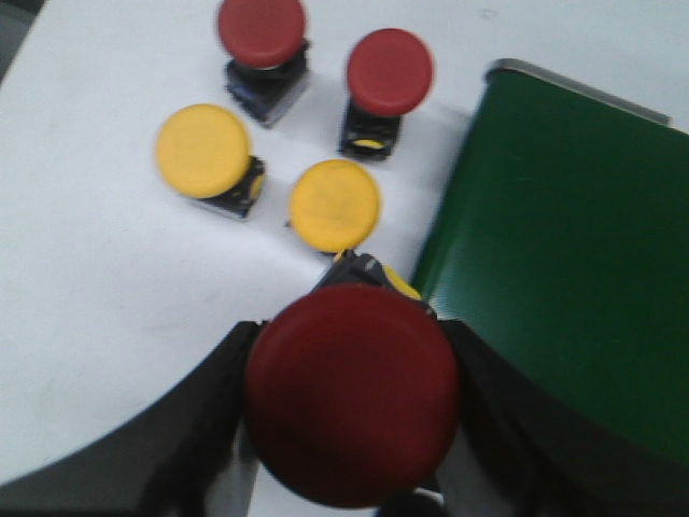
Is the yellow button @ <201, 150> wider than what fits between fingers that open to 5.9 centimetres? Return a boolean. False
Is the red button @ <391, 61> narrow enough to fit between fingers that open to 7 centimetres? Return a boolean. True
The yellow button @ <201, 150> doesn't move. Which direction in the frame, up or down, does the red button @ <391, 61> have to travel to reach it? down
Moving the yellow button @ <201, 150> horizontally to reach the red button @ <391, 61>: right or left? right
